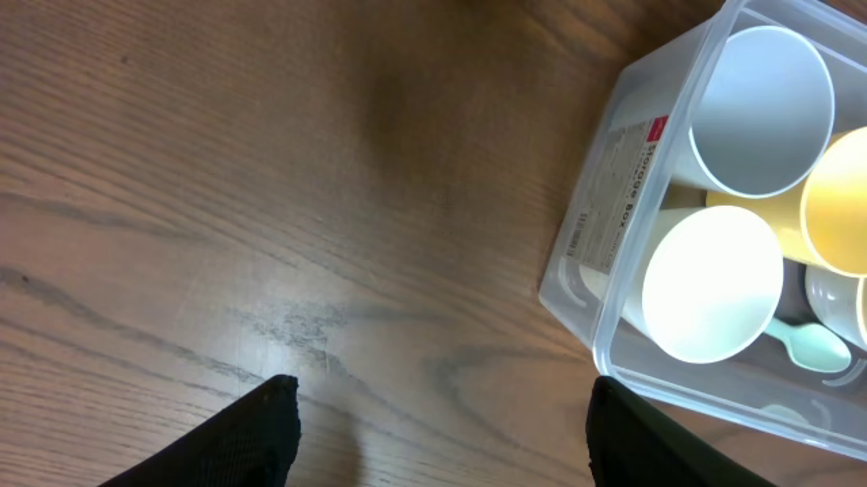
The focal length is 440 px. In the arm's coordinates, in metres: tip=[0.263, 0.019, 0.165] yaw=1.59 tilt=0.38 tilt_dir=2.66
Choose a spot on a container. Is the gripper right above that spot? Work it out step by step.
Container: pixel (783, 392)
Going straight down, the gripper lands at: (379, 266)
Gap right in the picture ≈ 0.301 m
Gap up in the picture ≈ -0.104 m
Picture right, in the arm's axes = (cos(yaw), sin(yaw)) = (cos(1.59), sin(1.59)) = (-0.019, 1.000)
Picture up, in the arm's axes = (-sin(yaw), cos(yaw)) = (-1.000, -0.019)
Move = gap right * picture right + gap up * picture up = 0.301 * (-0.019, 1.000) + (-0.104) * (-1.000, -0.019) = (0.098, 0.303) m
New position = tip + move = (0.263, 0.019) + (0.098, 0.303) = (0.361, 0.322) m
Distance to move = sqrt(0.098^2 + 0.303^2) = 0.318 m
Lined up (within 0.02 m)? 0.318 >= 0.02, so no
